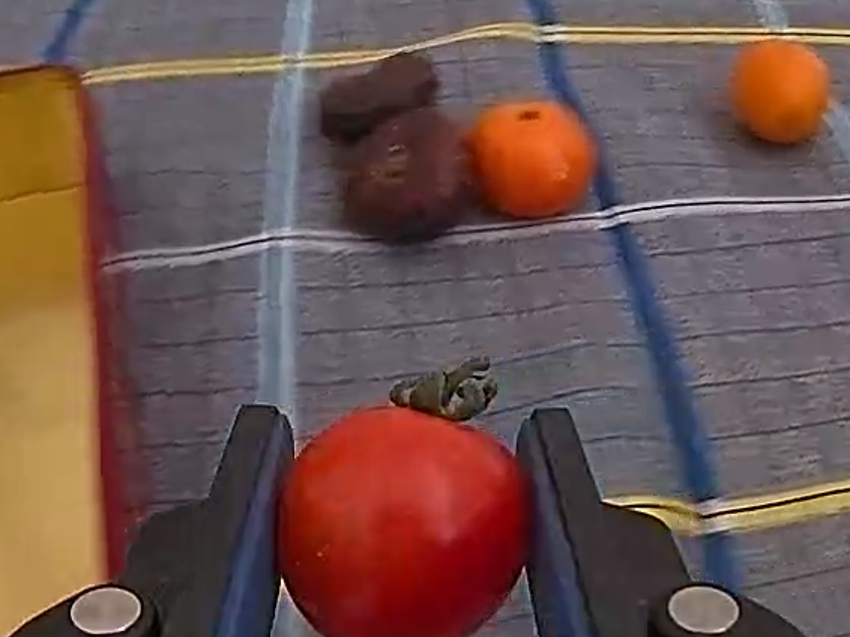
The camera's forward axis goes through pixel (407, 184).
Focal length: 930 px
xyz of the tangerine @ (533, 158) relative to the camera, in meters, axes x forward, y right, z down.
(0.270, 0.037, -0.012)
